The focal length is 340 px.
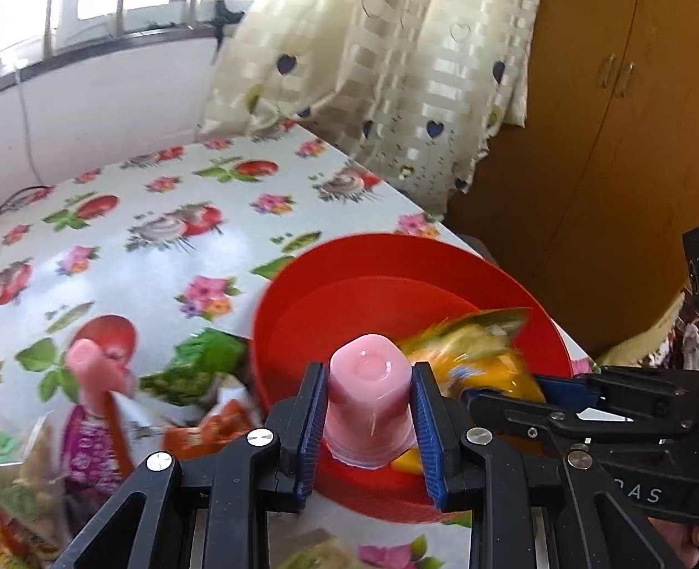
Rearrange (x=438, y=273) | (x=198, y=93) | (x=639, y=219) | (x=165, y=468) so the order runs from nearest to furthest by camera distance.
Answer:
(x=165, y=468), (x=438, y=273), (x=198, y=93), (x=639, y=219)

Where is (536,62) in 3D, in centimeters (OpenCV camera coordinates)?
(50.5, -61.3, 68.0)

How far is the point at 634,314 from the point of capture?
676 mm

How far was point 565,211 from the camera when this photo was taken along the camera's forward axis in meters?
0.79

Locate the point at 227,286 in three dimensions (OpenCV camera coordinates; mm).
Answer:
(-108, 2, 286)

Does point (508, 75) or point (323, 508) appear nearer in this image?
point (323, 508)

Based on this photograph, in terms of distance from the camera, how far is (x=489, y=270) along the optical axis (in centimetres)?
27.3

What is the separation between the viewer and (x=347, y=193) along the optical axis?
1.463 ft

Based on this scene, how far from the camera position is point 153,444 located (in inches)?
4.81

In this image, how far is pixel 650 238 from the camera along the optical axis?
0.59 metres

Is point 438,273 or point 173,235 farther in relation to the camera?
point 173,235

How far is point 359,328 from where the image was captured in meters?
0.27

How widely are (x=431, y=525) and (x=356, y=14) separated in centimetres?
62.8

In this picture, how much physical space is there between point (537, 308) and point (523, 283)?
32.87 inches

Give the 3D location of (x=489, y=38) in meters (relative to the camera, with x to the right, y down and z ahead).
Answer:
(0.333, -0.601, 0.616)

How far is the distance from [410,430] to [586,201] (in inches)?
35.16

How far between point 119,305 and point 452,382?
27.0 centimetres

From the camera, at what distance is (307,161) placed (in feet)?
1.67

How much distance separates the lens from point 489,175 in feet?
3.12

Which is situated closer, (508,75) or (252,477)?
(252,477)

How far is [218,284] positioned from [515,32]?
92.0cm

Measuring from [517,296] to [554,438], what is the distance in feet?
0.56

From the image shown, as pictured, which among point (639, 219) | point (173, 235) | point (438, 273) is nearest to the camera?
point (438, 273)
